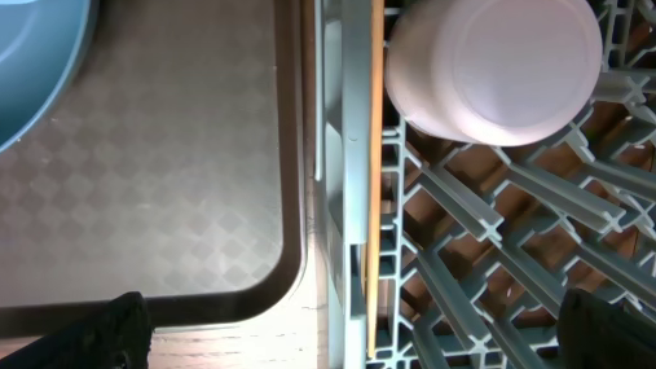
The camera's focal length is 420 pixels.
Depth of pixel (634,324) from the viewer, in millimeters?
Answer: Around 72mm.
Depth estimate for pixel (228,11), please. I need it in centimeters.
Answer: Around 21.5cm.
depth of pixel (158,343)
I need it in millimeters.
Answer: Around 272mm.
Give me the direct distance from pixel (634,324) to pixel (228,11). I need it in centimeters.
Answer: Around 21.0cm.
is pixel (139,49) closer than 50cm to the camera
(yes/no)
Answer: Yes.
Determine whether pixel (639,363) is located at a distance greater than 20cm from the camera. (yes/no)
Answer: No.
